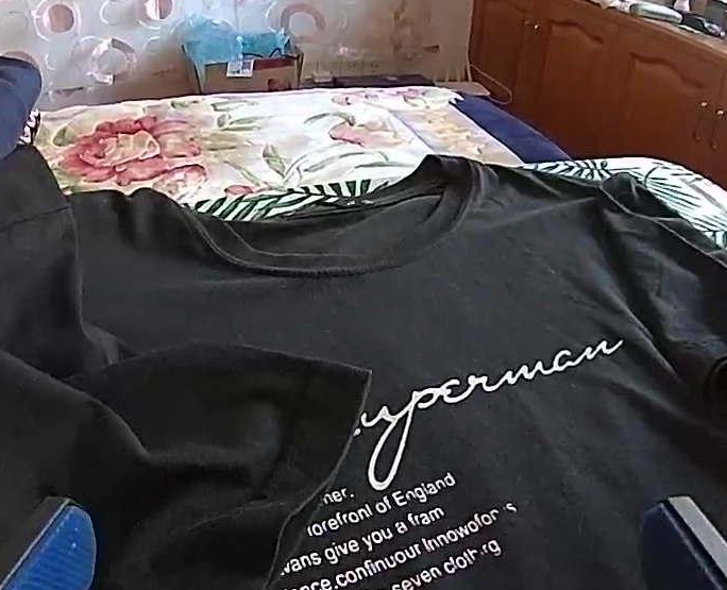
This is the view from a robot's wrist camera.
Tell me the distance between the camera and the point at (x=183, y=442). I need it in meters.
0.235 metres
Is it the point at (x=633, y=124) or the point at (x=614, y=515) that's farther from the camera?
the point at (x=633, y=124)
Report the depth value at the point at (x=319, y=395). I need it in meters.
0.259 metres
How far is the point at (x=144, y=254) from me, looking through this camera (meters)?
0.316 metres
